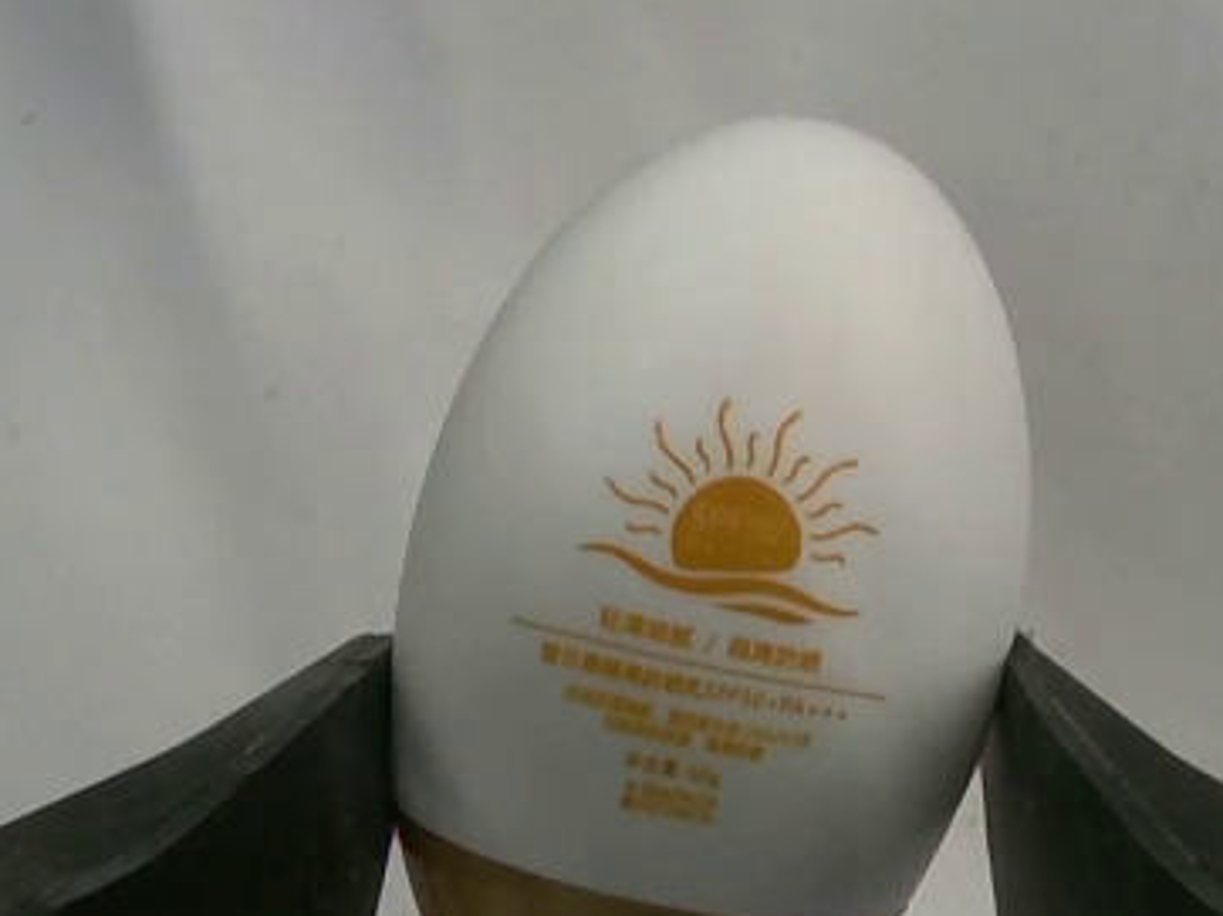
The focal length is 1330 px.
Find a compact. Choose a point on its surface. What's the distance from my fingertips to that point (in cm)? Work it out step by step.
Where the fingertips would meet: at (695, 671), depth ≈ 14.9 cm
Compact: at (717, 539), depth ≈ 12.0 cm
Ahead = object depth − fingertip depth = 12.0 − 14.9 = -2.9 cm
Right of the fingertips ≈ 0.3 cm
Down from the fingertips ≈ -1.5 cm
Straight-line distance = √(ahead² + right² + down²) = √((-2.9)² + 0.3² + (-1.5)²) = 3.3 cm
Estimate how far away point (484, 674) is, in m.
0.126
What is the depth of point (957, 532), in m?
0.126
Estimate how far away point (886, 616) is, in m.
0.124
